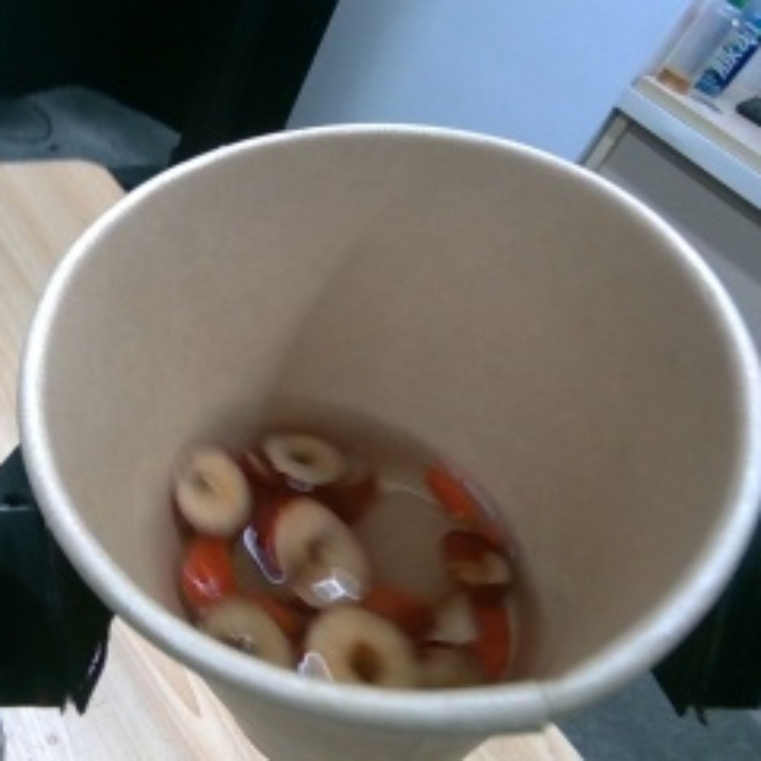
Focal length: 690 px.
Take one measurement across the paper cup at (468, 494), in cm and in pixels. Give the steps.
True size: about 7.5 cm
Edge pixels: (157, 182), (645, 671)
Size in the image = sqrt((645 - 157)^2 + (671 - 182)^2) = 691 px
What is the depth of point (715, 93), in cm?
127.2
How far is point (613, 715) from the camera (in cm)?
115.1
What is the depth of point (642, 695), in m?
1.196
